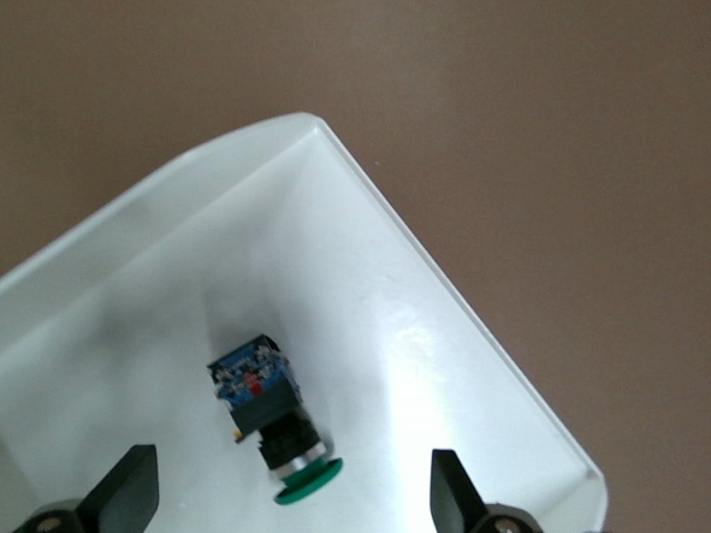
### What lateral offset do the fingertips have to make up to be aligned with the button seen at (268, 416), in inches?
left 0.7 inches

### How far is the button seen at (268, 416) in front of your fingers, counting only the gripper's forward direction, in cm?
6.2 centimetres

